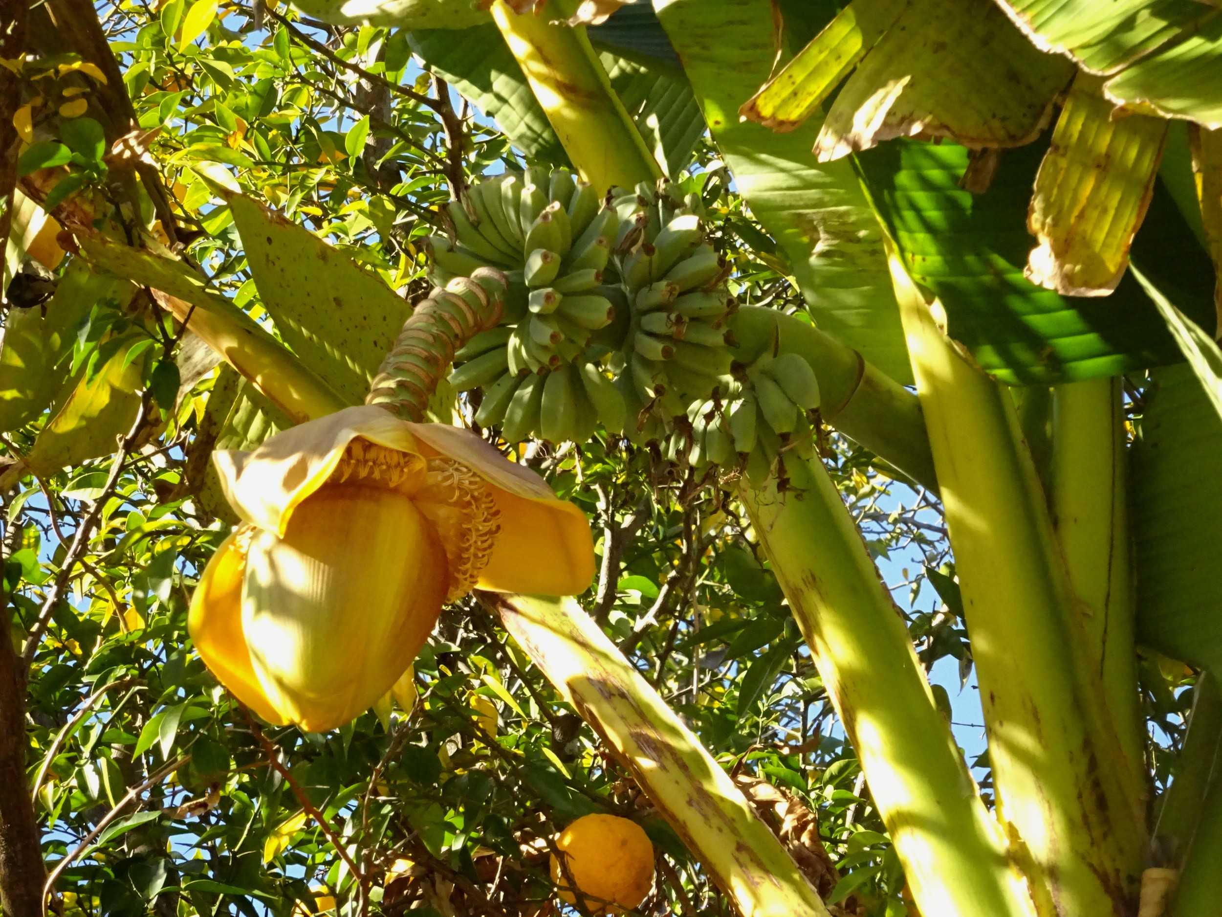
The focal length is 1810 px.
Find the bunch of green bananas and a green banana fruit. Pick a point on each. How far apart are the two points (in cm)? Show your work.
Bunch of green bananas: pixel (617, 324), depth ≈ 149.2 cm
Green banana fruit: pixel (557, 406), depth ≈ 145.1 cm
Gap in the image plane ≈ 8.4 cm
Depth gap = 149.2 − 145.1 = 4.1 cm
Straight-line distance = √(gap in the image plane² + depth gap²) = √(8.4² + 4.1²) = 9.3 cm
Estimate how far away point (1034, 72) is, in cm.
144.5
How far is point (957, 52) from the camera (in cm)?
142.3
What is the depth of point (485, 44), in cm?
212.5
